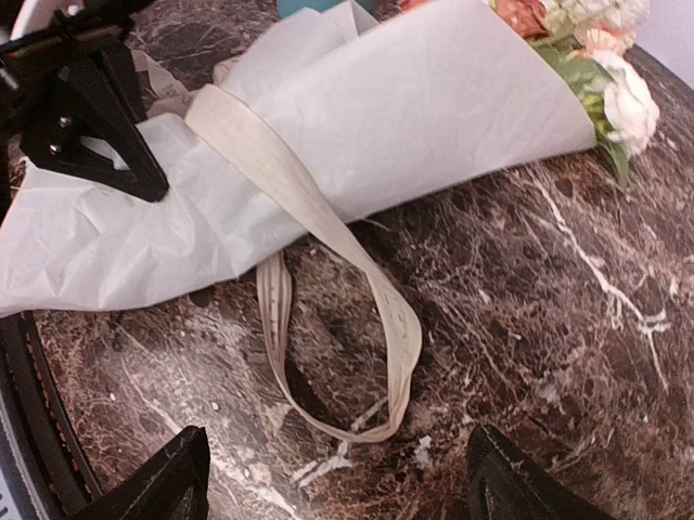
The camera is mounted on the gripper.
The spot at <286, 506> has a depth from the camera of 6.4 inches.
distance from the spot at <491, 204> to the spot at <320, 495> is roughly 8.0 inches
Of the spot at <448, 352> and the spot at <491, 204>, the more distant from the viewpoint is the spot at <491, 204>.
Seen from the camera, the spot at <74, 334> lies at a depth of 8.2 inches.
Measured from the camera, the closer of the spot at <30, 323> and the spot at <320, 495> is the spot at <320, 495>.
